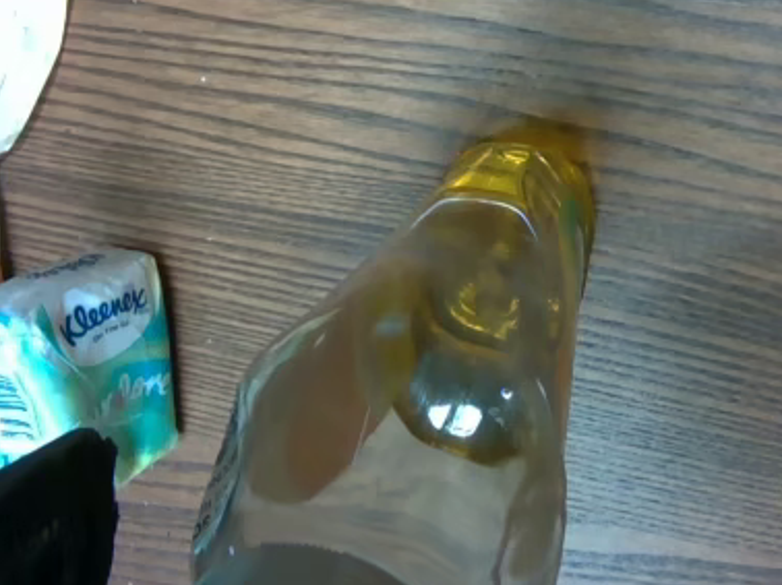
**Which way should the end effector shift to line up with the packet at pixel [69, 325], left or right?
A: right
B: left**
B

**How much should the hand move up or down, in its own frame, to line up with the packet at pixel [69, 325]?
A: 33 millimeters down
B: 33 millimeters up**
A

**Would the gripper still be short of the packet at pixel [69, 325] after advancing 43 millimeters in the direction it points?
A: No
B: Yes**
B

